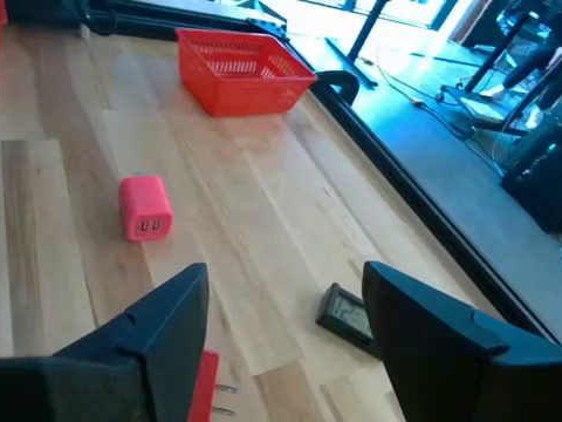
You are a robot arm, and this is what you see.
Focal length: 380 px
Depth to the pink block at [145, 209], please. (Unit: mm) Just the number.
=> 272
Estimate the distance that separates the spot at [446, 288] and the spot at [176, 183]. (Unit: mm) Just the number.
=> 285
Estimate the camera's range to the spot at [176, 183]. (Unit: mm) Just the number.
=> 349
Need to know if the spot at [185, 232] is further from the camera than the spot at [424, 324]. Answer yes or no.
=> Yes.
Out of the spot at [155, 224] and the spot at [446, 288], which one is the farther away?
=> spot at [446, 288]
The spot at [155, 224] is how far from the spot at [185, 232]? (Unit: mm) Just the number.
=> 37
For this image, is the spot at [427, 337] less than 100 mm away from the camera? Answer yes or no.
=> Yes.
